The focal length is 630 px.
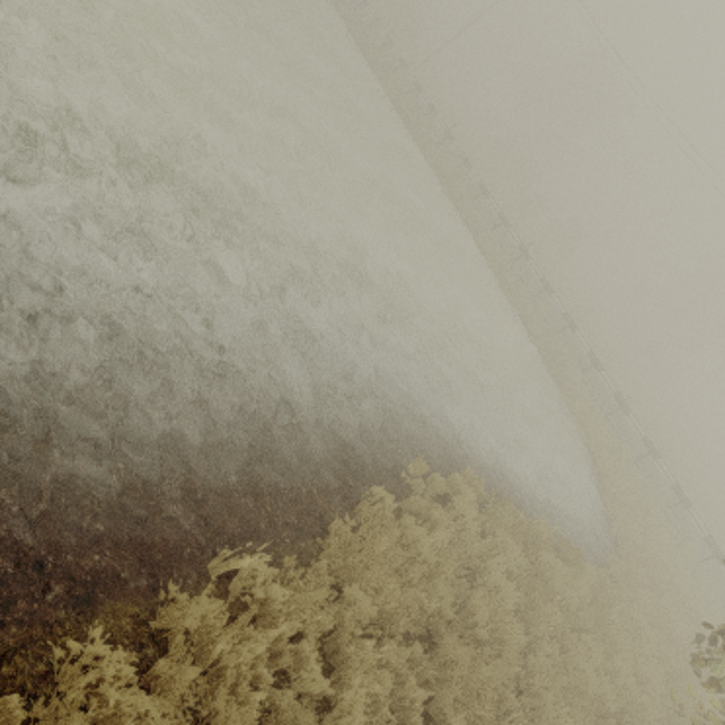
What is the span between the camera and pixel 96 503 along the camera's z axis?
494 centimetres

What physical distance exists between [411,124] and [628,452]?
696 inches

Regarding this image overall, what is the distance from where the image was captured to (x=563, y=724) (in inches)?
317

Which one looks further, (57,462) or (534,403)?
(534,403)

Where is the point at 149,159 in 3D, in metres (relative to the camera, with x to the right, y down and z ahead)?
(-3.13, -2.99, 8.79)

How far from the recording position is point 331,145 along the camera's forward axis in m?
17.8

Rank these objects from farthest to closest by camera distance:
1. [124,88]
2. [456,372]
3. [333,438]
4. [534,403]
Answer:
[534,403] → [456,372] → [124,88] → [333,438]

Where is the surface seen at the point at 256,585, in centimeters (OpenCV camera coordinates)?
(-91, 188, 545)

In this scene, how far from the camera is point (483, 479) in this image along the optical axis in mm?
11074

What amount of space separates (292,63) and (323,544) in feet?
57.1

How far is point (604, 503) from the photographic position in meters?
19.0

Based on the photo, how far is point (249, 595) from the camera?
574cm

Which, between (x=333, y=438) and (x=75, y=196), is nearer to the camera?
(x=75, y=196)

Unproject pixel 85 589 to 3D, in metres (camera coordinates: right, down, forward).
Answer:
(-1.99, 1.61, 4.49)

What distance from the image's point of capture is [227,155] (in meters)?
11.2

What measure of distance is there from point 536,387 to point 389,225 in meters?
7.49

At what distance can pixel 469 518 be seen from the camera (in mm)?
9302

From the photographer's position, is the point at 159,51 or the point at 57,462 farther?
the point at 159,51

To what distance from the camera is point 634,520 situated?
17.8 metres

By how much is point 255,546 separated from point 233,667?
129cm

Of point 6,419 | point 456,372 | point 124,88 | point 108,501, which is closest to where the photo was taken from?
point 6,419
